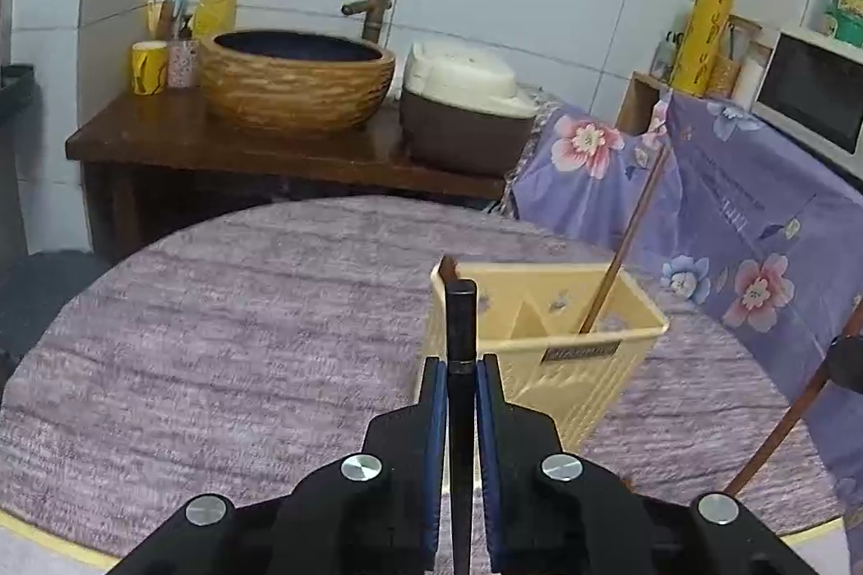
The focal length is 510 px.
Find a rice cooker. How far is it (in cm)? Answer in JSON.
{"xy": [467, 119], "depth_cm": 77.9}
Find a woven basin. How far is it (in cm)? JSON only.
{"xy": [261, 78], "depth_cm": 72.5}
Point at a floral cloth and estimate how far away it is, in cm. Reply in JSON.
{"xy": [749, 230], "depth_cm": 88.3}
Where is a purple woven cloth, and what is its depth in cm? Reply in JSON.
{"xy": [229, 360], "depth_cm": 38.2}
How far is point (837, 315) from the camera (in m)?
0.655
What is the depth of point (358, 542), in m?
0.066
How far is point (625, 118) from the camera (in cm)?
136.4
